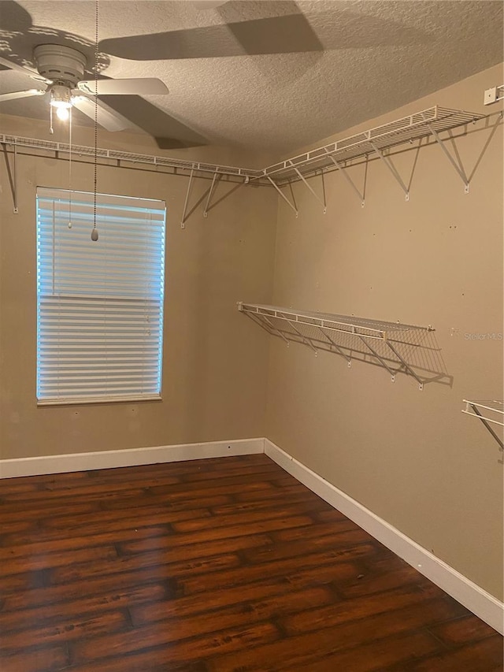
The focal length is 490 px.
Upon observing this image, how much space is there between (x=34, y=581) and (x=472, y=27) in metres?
2.94

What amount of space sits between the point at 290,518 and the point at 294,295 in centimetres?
159

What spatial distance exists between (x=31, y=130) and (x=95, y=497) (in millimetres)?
2411

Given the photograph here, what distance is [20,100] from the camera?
2822mm

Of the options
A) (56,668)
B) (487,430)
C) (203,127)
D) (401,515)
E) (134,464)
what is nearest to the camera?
(56,668)

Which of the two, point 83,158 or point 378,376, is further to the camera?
point 83,158

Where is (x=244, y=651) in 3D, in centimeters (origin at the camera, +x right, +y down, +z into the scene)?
(-3, 124, 194)

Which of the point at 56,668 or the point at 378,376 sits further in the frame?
the point at 378,376

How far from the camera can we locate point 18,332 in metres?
3.31

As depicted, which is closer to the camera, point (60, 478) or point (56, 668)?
point (56, 668)

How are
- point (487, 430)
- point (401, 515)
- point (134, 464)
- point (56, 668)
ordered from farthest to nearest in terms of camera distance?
point (134, 464)
point (401, 515)
point (487, 430)
point (56, 668)

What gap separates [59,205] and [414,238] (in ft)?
7.55

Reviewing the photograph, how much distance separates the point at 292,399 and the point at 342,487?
812mm

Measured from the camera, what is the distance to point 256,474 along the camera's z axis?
3684 millimetres

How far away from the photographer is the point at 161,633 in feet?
6.59

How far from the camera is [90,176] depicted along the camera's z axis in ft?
11.1

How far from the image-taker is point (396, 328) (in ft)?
8.14

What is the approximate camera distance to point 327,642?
6.61 feet

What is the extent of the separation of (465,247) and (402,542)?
156cm

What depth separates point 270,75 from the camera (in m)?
2.26

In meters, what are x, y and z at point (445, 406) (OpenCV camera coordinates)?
(0.94, 0.34, 2.39)

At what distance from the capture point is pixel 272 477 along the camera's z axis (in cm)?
366

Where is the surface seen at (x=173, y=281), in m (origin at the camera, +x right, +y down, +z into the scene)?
(-0.59, -0.41, 3.68)
